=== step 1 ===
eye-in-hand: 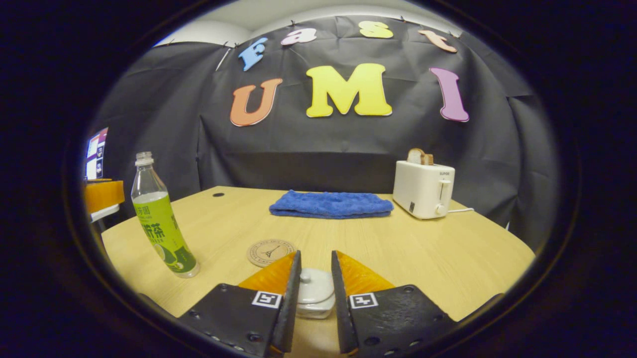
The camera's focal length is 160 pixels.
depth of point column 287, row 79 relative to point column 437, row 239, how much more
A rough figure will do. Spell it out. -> thirty-nine centimetres
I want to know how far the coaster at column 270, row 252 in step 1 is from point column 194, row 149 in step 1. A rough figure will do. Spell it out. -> one hundred thirteen centimetres
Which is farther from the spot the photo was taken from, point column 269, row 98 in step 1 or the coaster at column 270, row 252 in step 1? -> point column 269, row 98 in step 1
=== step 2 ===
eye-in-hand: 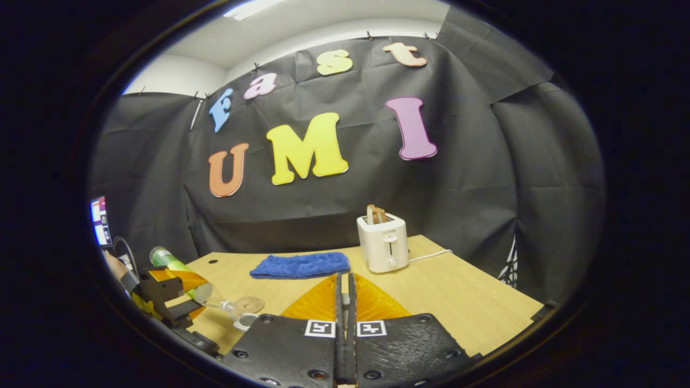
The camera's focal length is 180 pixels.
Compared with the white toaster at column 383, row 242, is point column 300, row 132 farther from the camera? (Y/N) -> Y
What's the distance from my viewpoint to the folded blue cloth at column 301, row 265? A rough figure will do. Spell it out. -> sixty-two centimetres
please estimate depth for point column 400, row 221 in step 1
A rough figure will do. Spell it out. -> forty centimetres
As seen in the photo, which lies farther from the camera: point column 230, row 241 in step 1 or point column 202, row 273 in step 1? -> point column 230, row 241 in step 1
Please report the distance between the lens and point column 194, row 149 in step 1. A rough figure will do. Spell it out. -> ninety centimetres
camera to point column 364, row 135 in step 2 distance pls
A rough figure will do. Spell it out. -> seventy-one centimetres
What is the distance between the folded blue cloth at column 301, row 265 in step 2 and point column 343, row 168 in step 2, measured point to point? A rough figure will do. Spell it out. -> forty-eight centimetres
